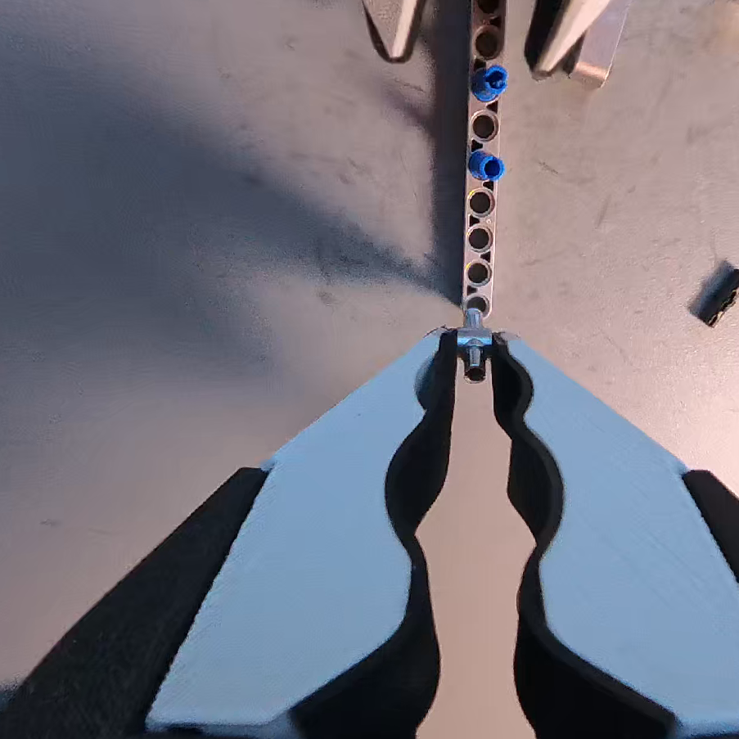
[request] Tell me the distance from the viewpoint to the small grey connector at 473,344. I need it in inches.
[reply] 5.6 inches.
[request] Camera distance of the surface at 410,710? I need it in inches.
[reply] Somewhere near 2.8 inches.
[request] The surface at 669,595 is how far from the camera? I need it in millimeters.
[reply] Maybe 70 millimeters.
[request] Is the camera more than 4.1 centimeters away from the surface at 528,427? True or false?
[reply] True.
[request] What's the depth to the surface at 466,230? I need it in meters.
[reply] I'd estimate 0.152 meters.
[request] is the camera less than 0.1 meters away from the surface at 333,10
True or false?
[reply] False.
